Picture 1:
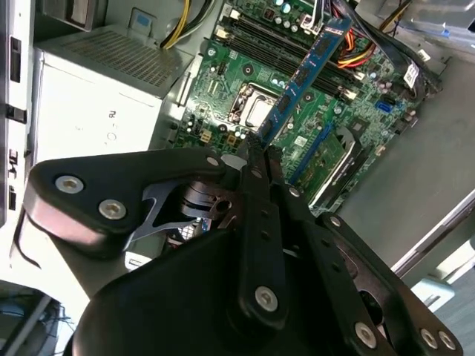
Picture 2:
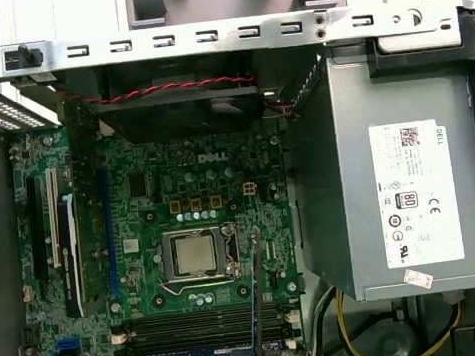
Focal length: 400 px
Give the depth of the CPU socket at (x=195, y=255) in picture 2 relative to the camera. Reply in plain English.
13.5 inches, roughly.
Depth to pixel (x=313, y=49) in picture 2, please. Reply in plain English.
Roughly 8.8 inches from the viewpoint.
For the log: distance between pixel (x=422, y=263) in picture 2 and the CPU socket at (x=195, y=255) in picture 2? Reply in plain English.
It comes to 7.5 inches.
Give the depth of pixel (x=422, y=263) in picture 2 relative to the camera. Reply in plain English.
Pixel (x=422, y=263) in picture 2 sits about 8.3 inches away.
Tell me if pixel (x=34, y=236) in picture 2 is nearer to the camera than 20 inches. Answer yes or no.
yes
